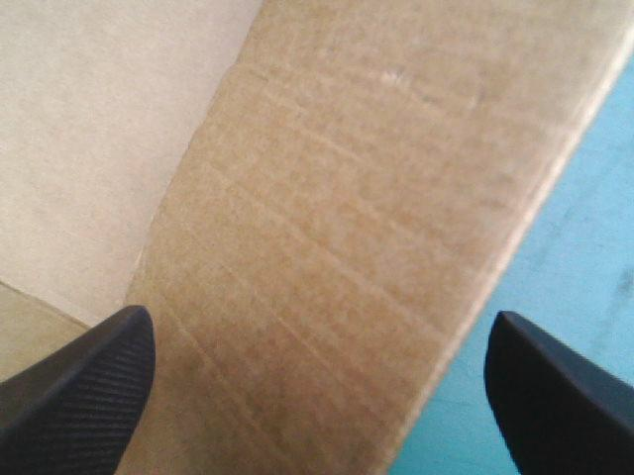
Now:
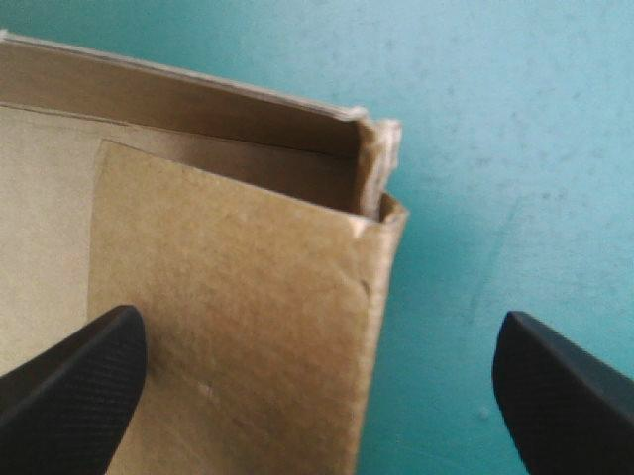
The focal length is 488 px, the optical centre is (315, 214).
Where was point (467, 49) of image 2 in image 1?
out of view
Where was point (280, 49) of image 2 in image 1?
out of view
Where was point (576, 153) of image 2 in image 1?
out of view
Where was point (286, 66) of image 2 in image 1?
out of view
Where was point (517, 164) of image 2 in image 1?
out of view
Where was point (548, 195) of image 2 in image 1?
out of view
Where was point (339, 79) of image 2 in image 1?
out of view
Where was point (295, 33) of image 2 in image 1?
out of view
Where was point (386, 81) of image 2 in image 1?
out of view
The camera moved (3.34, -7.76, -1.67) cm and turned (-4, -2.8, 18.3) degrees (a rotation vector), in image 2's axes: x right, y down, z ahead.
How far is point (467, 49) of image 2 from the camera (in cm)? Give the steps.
In image 1: out of view, so can't triangulate
Depth ≈ 17.8 cm
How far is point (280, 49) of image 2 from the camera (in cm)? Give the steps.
In image 1: out of view, so can't triangulate
Depth ≈ 18.6 cm
